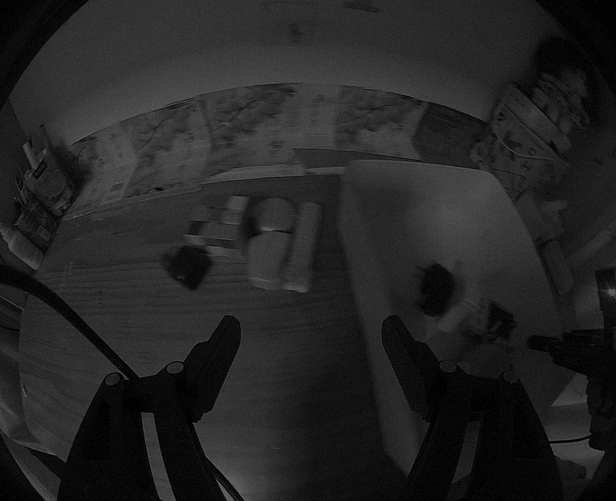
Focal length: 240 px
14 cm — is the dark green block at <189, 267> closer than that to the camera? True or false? False.
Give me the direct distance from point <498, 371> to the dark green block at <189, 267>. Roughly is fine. It comes to 35 cm.
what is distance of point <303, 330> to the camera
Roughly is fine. Close to 24 cm.
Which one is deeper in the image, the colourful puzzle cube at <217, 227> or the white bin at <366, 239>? It would be the colourful puzzle cube.
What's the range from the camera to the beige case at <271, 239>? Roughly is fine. 25 cm or so.
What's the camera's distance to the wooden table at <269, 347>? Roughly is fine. Somewhere near 22 cm.
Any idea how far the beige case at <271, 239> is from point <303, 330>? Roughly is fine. Roughly 10 cm in a straight line.
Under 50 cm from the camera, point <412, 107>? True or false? True.
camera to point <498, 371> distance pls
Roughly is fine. About 17 cm.
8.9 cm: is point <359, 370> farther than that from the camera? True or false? True.
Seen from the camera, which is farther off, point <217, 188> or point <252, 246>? It would be point <217, 188>.
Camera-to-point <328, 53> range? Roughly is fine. Approximately 24 cm.
